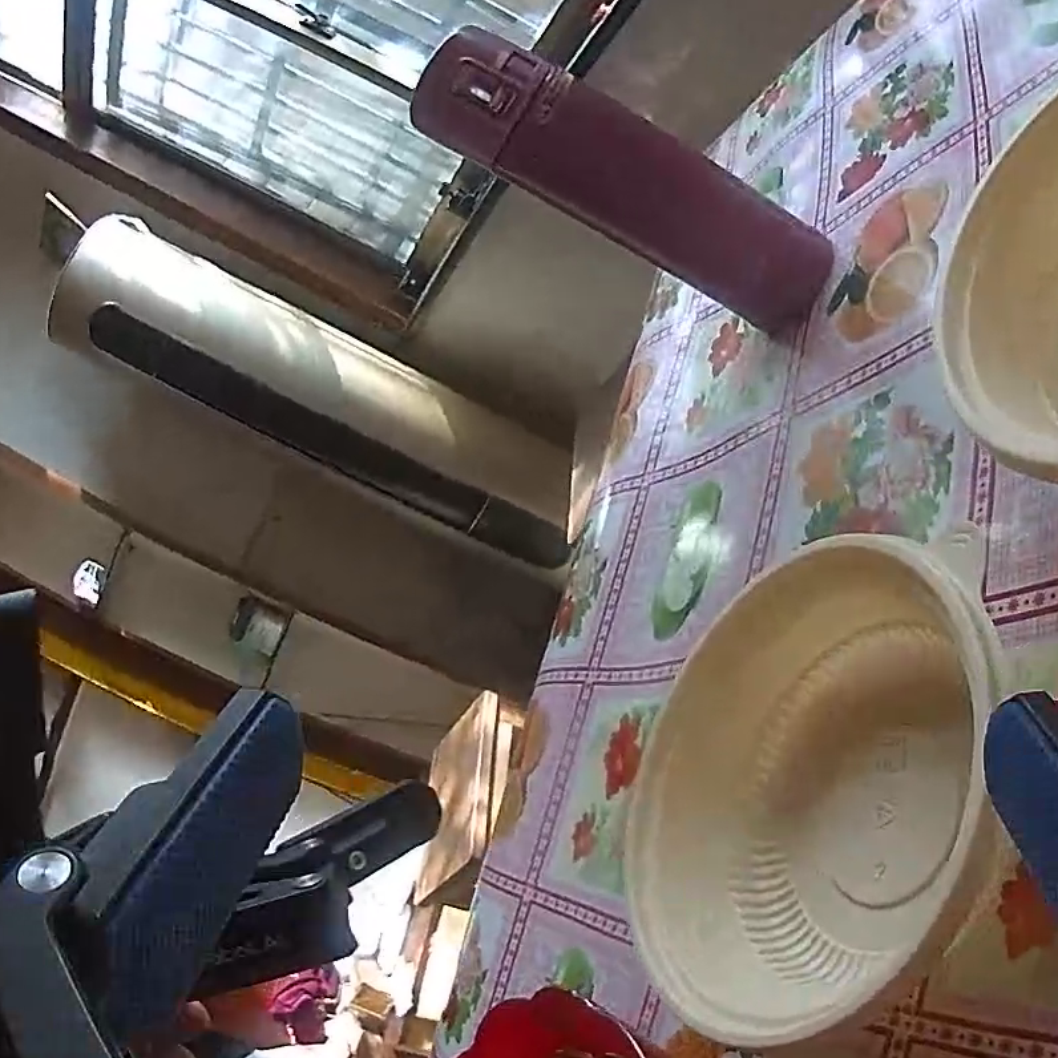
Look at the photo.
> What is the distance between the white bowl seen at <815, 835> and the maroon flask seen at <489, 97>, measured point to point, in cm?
around 33.2 centimeters
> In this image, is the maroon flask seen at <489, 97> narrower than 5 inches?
yep
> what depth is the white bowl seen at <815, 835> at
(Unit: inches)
around 9.5 inches
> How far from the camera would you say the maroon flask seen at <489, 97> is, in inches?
around 13.7 inches
